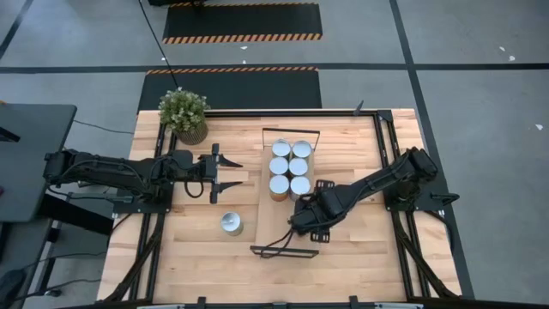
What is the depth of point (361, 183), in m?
0.637
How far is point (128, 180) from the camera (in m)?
0.866
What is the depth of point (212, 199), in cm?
79.3
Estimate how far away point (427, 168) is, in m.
0.661
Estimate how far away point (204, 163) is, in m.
0.774
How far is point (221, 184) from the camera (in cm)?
81.2
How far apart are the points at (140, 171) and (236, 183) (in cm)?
27.3
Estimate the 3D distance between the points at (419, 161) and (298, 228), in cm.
34.1
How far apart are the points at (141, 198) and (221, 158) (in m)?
0.326
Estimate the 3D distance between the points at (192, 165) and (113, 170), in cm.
20.6
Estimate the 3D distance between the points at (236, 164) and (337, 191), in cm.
35.0
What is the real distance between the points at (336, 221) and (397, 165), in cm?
19.3
